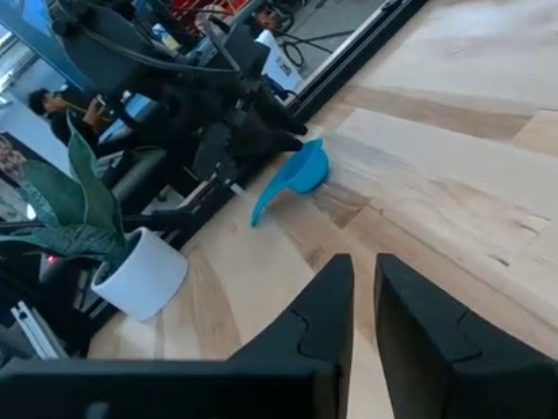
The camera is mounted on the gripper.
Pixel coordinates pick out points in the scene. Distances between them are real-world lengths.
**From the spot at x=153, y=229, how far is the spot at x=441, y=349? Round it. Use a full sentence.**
The distance of the spot at x=153, y=229 from the spot at x=441, y=349 is about 63 centimeters.

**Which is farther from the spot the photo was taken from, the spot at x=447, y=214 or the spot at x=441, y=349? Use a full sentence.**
Of the spot at x=447, y=214 and the spot at x=441, y=349, the more distant from the viewpoint is the spot at x=447, y=214.

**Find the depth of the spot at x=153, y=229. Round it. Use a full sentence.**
The camera is separated from the spot at x=153, y=229 by 66 centimeters.

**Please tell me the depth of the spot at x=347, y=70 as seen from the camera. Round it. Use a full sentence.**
From where the picture was taken, the spot at x=347, y=70 is about 67 centimeters away.

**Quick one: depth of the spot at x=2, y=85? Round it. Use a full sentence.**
In camera coordinates, the spot at x=2, y=85 has a depth of 473 centimeters.

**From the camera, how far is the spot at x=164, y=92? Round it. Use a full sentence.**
The spot at x=164, y=92 lies at roughly 44 centimeters from the camera.

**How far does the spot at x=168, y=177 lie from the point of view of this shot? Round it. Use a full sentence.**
Relative to the camera, the spot at x=168, y=177 sits at a depth of 102 centimeters.

